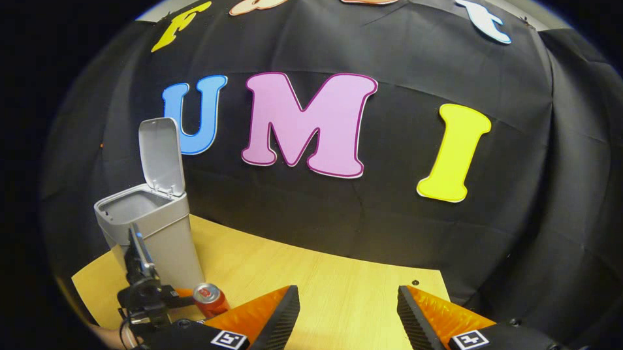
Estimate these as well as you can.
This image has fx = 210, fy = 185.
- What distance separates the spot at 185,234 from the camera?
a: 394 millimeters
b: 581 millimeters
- a: 394 millimeters
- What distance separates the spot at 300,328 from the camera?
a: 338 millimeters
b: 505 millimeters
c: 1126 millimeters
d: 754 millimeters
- a: 338 millimeters
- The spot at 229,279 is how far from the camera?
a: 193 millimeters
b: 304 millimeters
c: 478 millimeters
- c: 478 millimeters
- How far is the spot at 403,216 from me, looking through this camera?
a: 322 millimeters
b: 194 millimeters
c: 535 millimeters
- c: 535 millimeters
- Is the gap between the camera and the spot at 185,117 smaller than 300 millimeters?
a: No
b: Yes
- a: No
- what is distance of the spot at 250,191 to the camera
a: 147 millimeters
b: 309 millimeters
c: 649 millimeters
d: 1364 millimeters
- c: 649 millimeters
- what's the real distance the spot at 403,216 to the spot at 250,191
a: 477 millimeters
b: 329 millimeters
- a: 477 millimeters
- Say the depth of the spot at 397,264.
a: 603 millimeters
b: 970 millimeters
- a: 603 millimeters
